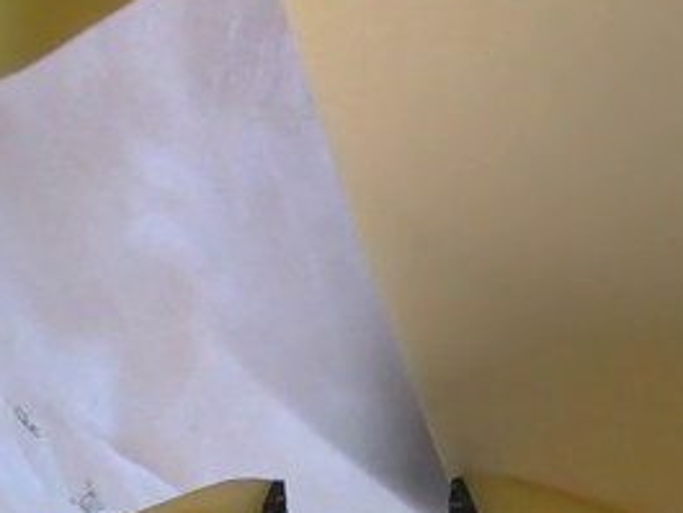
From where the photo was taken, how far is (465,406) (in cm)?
9.3

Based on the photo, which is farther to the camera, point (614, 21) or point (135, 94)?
point (135, 94)

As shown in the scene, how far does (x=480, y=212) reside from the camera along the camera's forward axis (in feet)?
0.28

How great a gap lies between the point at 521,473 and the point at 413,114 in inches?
1.32

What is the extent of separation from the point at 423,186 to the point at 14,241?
2.46 inches

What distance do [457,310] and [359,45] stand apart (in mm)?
25

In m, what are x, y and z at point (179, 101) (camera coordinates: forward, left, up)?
(0.101, 0.016, 0.016)

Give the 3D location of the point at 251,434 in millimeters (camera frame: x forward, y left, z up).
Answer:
(113, 10, -19)

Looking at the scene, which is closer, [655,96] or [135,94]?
[655,96]

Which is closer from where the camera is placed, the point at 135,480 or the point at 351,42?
the point at 351,42

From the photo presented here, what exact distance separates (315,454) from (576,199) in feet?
0.14

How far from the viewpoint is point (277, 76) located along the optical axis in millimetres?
92

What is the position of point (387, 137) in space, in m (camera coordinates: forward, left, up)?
(0.087, -0.004, 0.010)

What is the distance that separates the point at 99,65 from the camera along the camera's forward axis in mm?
106

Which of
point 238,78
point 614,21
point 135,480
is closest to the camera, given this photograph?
point 614,21

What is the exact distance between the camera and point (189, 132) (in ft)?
0.33

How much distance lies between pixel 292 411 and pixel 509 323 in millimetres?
30

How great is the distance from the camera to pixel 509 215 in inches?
3.27

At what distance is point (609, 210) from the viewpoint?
0.08 metres

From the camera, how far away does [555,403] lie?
0.286 ft

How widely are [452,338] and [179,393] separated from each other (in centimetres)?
4.0

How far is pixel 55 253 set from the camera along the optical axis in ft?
0.40

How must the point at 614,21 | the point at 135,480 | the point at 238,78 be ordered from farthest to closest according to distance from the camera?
1. the point at 135,480
2. the point at 238,78
3. the point at 614,21
